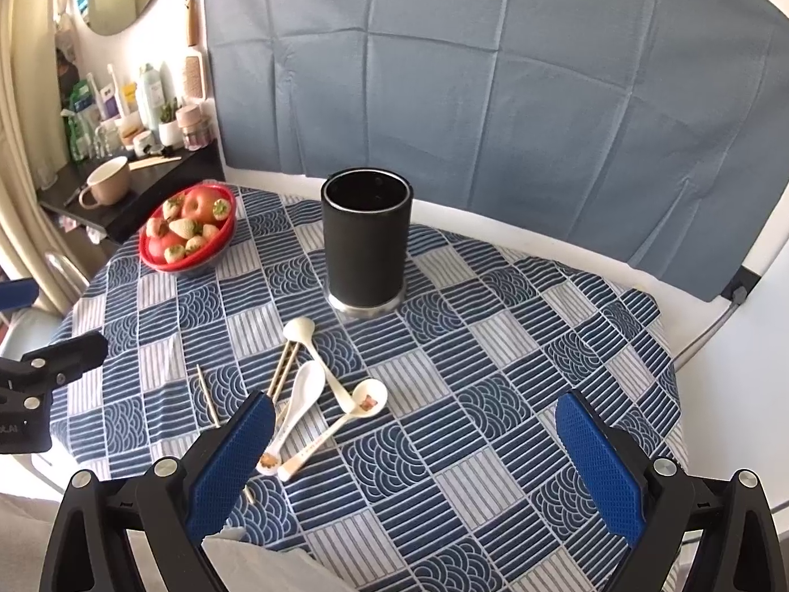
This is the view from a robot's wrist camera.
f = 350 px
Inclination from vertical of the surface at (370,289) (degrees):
1°
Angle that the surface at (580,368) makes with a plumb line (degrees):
90°
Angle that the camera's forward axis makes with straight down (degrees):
42°
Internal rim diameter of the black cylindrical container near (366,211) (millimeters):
97 millimeters
